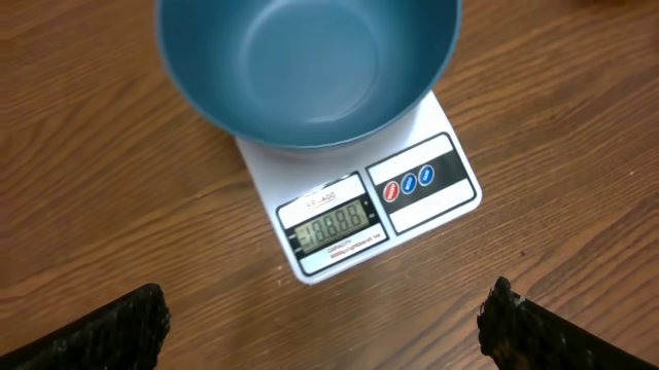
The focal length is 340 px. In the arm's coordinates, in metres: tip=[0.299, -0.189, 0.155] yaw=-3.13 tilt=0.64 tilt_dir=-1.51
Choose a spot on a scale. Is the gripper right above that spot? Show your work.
Scale: pixel (357, 195)
Where the gripper would land: (335, 270)
Offset right in the picture: about 0.016 m
Offset up in the picture: about 0.054 m
Picture right, in the arm's axes = (cos(yaw), sin(yaw)) = (cos(-3.13), sin(-3.13)) = (-1.000, -0.012)
Picture up, in the arm's axes = (-sin(yaw), cos(yaw)) = (0.012, -1.000)
Move = offset right * picture right + offset up * picture up = 0.016 * (-1.000, -0.012) + 0.054 * (0.012, -1.000) = (-0.015, -0.054) m
New position = tip + move = (0.299, -0.189) + (-0.015, -0.054) = (0.284, -0.243) m
Length of the move = sqrt((-0.015)^2 + (-0.054)^2) = 0.056 m
Lined up (within 0.02 m)? 0.056 >= 0.02, so no
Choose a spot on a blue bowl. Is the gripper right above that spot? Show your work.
Blue bowl: pixel (303, 72)
Where the gripper would land: (335, 270)
Offset right in the picture: about -0.025 m
Offset up in the picture: about 0.140 m
Picture right, in the arm's axes = (cos(yaw), sin(yaw)) = (cos(-3.13), sin(-3.13)) = (-1.000, -0.012)
Picture up, in the arm's axes = (-sin(yaw), cos(yaw)) = (0.012, -1.000)
Move = offset right * picture right + offset up * picture up = -0.025 * (-1.000, -0.012) + 0.140 * (0.012, -1.000) = (0.027, -0.140) m
New position = tip + move = (0.299, -0.189) + (0.027, -0.140) = (0.326, -0.329) m
Length of the move = sqrt(0.027^2 + (-0.140)^2) = 0.143 m
Lined up (within 0.02 m)? 0.143 >= 0.02, so no
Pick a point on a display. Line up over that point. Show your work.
Display: pixel (342, 221)
Where the gripper would land: (335, 270)
Offset right in the picture: about 0.004 m
Offset up in the picture: about 0.035 m
Picture right, in the arm's axes = (cos(yaw), sin(yaw)) = (cos(-3.13), sin(-3.13)) = (-1.000, -0.012)
Picture up, in the arm's axes = (-sin(yaw), cos(yaw)) = (0.012, -1.000)
Move = offset right * picture right + offset up * picture up = 0.004 * (-1.000, -0.012) + 0.035 * (0.012, -1.000) = (-0.004, -0.035) m
New position = tip + move = (0.299, -0.189) + (-0.004, -0.035) = (0.295, -0.224) m
Length of the move = sqrt((-0.004)^2 + (-0.035)^2) = 0.035 m
Already lined up (within 0.02 m)? 0.035 >= 0.02, so no
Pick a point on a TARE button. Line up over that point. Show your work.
TARE button: pixel (408, 183)
Where the gripper would land: (335, 270)
Offset right in the picture: about 0.053 m
Offset up in the picture: about 0.063 m
Picture right, in the arm's axes = (cos(yaw), sin(yaw)) = (cos(-3.13), sin(-3.13)) = (-1.000, -0.012)
Picture up, in the arm's axes = (-sin(yaw), cos(yaw)) = (0.012, -1.000)
Move = offset right * picture right + offset up * picture up = 0.053 * (-1.000, -0.012) + 0.063 * (0.012, -1.000) = (-0.052, -0.064) m
New position = tip + move = (0.299, -0.189) + (-0.052, -0.064) = (0.247, -0.253) m
Length of the move = sqrt((-0.052)^2 + (-0.064)^2) = 0.082 m
Already lined up (within 0.02 m)? 0.082 >= 0.02, so no
